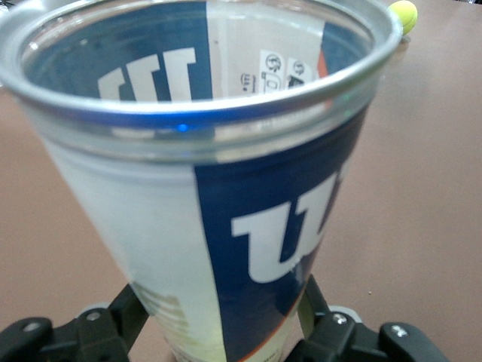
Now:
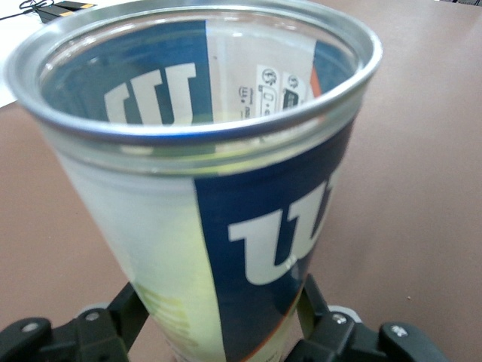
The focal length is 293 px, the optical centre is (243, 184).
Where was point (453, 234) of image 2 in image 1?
[417, 227]
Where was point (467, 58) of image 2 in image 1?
[442, 52]
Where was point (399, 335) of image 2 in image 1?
on the gripper
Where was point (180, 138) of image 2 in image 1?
moved
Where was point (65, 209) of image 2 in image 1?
[20, 209]
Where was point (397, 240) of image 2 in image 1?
[362, 235]
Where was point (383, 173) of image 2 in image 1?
[352, 167]
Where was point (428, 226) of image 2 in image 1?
[393, 220]
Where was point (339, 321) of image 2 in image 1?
on the gripper
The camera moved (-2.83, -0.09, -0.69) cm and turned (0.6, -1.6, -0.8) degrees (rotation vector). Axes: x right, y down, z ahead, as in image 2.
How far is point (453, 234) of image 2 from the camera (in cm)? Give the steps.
Match in image 1: (417, 227)
Lens distortion: small
Corrected for the turn = (417, 227) rotated by (-0.6, 1.6, 0.8) degrees = (428, 233)
Disparity in x = 428 - 453 = -25 px
Pixels from centre = 428 - 243 = 185 px
Depth = (focal length * move right - pixels from centre * move ahead) / disparity = (293 * (-2.83) - 185 * (-0.69)) / (-25) = (-829.19 - (-127.65)) / (-25) = -701.54 / (-25) = 28.1 cm
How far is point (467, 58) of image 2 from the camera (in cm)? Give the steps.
Match in image 1: (442, 52)
Lens distortion: small
Corrected for the turn = (442, 52) rotated by (-0.6, 1.6, 0.8) degrees = (455, 56)
Disparity in x = 455 - 467 = -12 px
Pixels from centre = 455 - 243 = 212 px
Depth = (focal length * move right - pixels from centre * move ahead) / disparity = (293 * (-2.83) - 212 * (-0.69)) / (-12) = (-829.19 - (-146.28)) / (-12) = -682.91 / (-12) = 56.9 cm
